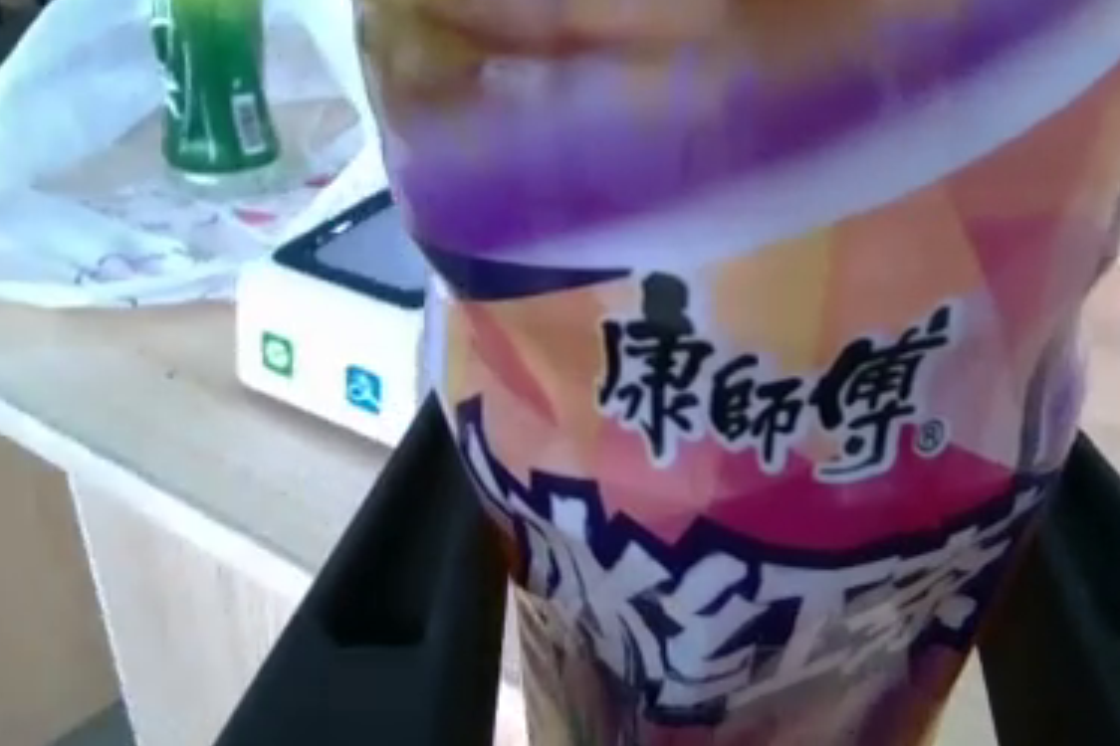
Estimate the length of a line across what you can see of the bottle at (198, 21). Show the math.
Physical size ~ 6.0 cm
Endpoints: (152, 26), (262, 16)
Size in pixels = sqrt((262 - 152)**2 + (26 - 16)**2) = 110 px
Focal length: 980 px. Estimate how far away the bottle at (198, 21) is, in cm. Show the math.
Distance = focal length * physical size / size in pixels = 980 * 6.0 / 110 = 53.5 cm
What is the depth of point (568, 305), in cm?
6.9
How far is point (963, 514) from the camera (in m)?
0.08
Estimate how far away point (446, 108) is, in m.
0.07
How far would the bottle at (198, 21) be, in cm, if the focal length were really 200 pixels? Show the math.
Distance = focal length * physical size / size in pixels = 200 * 6.0 / 110 = 10.9 cm
